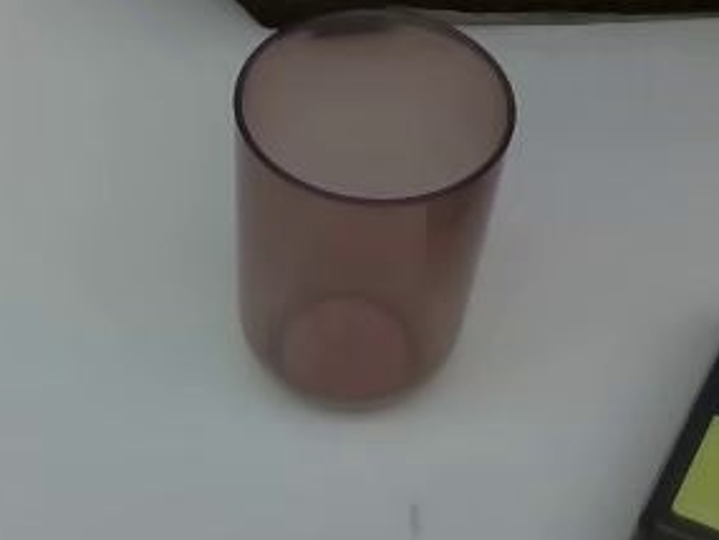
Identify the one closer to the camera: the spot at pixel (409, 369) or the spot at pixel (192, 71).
the spot at pixel (409, 369)

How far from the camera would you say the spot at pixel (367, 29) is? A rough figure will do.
40 cm

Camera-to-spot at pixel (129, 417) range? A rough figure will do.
44 cm

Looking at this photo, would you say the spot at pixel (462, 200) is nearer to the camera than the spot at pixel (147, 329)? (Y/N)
Y

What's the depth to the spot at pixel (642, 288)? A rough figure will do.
49 cm

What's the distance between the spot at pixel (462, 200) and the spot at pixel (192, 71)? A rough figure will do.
19 cm

